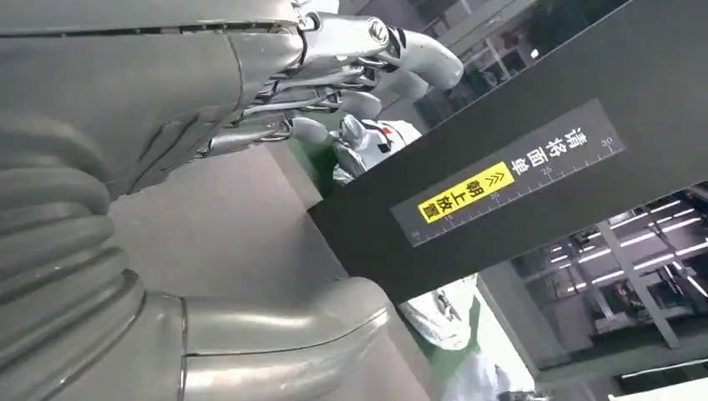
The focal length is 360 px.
Of the point at (169, 189) and the point at (380, 350), the camera is closer to the point at (169, 189).
Measured from the camera, the point at (148, 195) is 25.8 centimetres away.
The real-world distance between the point at (169, 189) and the point at (380, 350) is approximately 28.1 centimetres.
